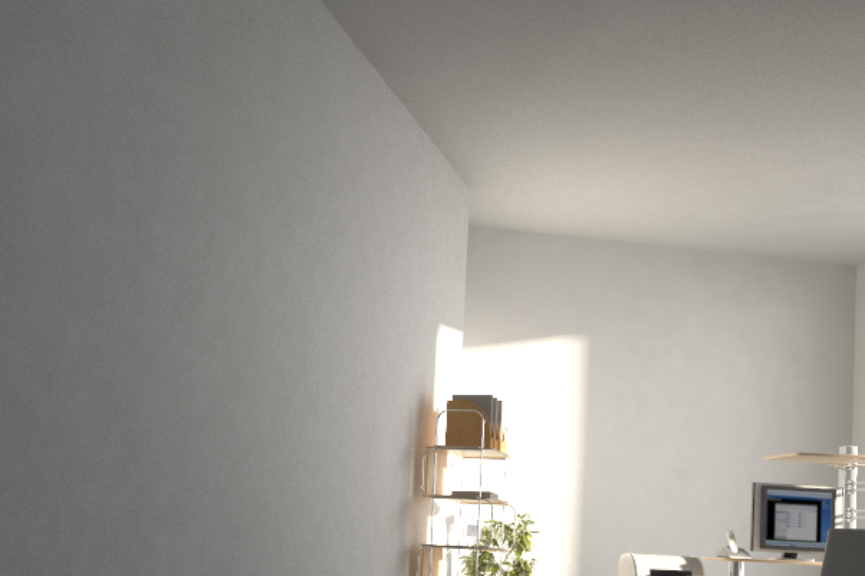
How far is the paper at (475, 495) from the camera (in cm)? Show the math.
Opposite edges: (450, 494), (499, 496)
Actual size: about 26.0 cm
Size in pixels = sqrt((499 - 450)^2 + (496 - 494)^2) = 49 px
Focal length: about 1270 px
Depth = focal length * actual size / size in pixels = 1270 * 26.0 / 49 = 673.9 cm
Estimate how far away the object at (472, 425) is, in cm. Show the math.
Opposite edges: (446, 424), (499, 424)
Actual size: about 27.6 cm
Size in pixels = 499 - 446 = 53 px
Depth = focal length * actual size / size in pixels = 1270 * 27.6 / 53 = 661.4 cm
